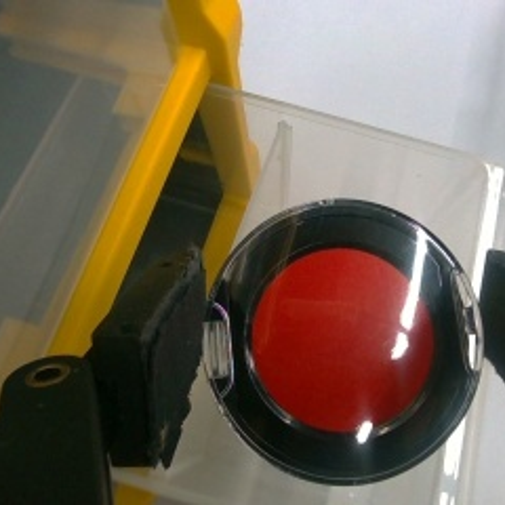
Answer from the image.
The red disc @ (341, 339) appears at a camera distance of 8.5 cm.
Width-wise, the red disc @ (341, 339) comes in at 3.3 cm.
